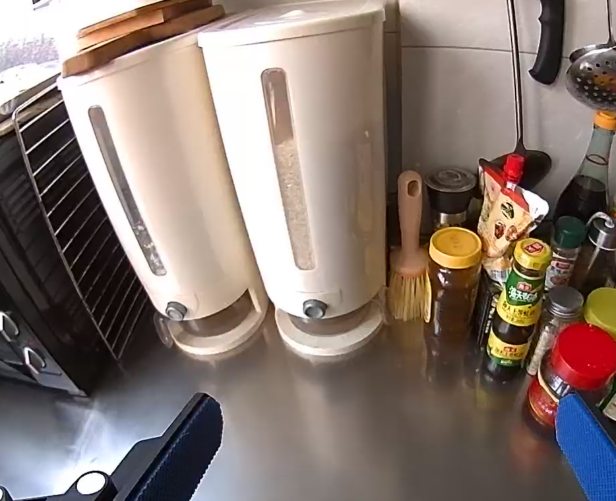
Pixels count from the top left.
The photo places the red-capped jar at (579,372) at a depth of 309mm.
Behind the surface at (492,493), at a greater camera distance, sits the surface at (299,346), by 194mm.
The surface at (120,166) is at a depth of 373mm.
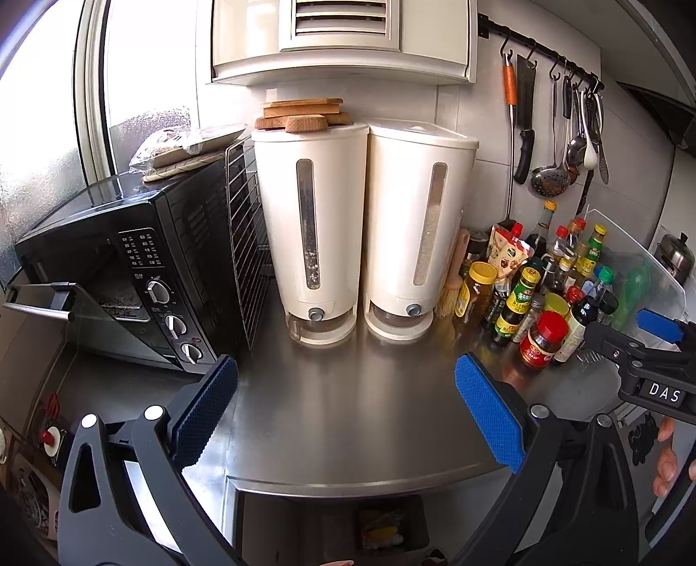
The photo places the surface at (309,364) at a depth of 488mm.
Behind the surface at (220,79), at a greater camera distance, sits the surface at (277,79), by 127mm.
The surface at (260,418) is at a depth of 392mm.
